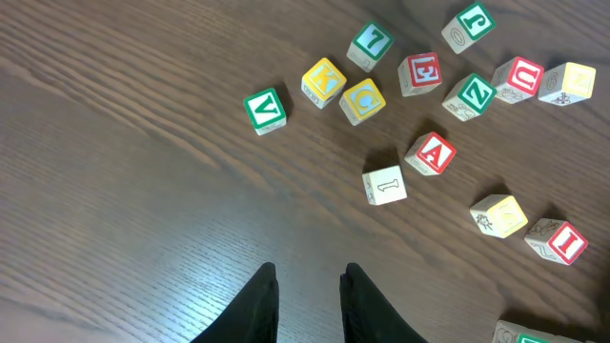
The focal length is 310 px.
> Is the green-marked cube at pixel column 261, row 104 wider than a width of 2 cm? Answer yes or no.
yes
> right or left: where does the pale block at pixel column 384, row 182 have to go to get to the green-marked cube at pixel column 261, row 104?
left
> Which way does the green-marked cube at pixel column 261, row 104 have to go in the picture to reach the pale block at pixel column 384, row 182? Up or down?
down
